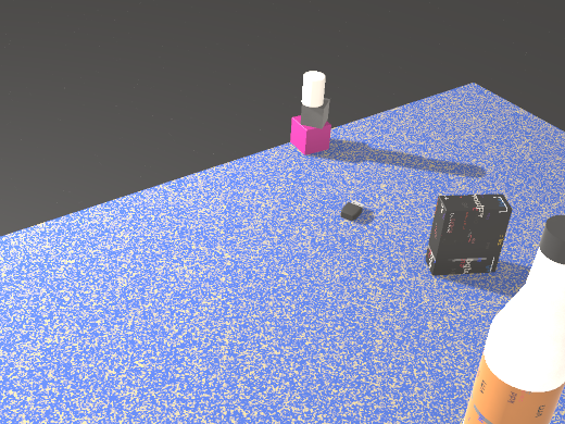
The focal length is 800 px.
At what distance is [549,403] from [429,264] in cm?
28.5

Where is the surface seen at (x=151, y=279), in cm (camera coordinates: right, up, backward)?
(-12.6, -6.6, -78.4)

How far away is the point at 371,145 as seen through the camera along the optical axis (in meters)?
1.018

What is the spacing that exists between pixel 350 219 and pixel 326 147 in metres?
0.150

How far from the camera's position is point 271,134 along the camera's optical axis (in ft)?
7.930

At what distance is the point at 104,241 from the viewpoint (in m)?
0.828

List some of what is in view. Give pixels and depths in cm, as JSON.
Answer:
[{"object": "cylinder", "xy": [313, 89], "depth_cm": 94.3}, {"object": "cube", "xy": [310, 137], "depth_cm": 97.7}, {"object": "box", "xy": [467, 234], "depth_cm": 78.5}]

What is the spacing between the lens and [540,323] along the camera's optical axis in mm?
514

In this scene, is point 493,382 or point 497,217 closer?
point 493,382

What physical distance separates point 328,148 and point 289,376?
386 millimetres

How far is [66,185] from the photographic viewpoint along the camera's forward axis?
2.136 metres

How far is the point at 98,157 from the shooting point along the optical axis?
7.404 ft

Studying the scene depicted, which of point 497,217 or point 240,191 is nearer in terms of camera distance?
point 497,217

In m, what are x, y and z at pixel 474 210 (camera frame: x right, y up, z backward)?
(0.185, 0.002, -0.768)

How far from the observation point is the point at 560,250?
1.593 ft

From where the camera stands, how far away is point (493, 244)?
0.797 m

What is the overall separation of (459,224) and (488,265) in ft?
0.227
